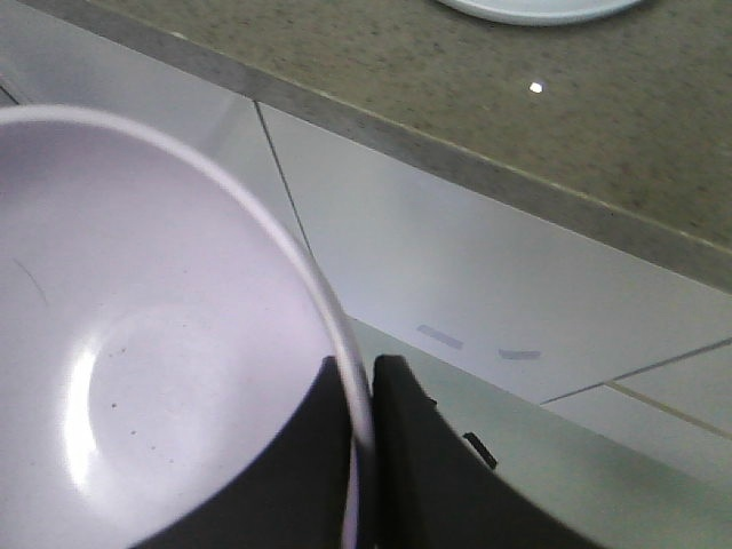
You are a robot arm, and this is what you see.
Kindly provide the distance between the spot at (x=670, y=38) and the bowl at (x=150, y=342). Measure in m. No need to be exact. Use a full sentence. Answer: The distance of the spot at (x=670, y=38) from the bowl at (x=150, y=342) is about 0.36 metres.
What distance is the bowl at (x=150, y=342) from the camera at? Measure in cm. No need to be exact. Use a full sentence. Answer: Along the camera's viewing axis, the bowl at (x=150, y=342) is 16 centimetres out.
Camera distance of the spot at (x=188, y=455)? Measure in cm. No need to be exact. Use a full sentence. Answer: Along the camera's viewing axis, the spot at (x=188, y=455) is 16 centimetres out.
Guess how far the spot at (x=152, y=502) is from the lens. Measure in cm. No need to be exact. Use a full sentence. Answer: The spot at (x=152, y=502) appears at a camera distance of 16 centimetres.
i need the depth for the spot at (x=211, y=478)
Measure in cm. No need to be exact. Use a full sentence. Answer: The spot at (x=211, y=478) sits 16 centimetres from the camera.
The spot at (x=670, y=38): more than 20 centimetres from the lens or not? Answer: Yes.
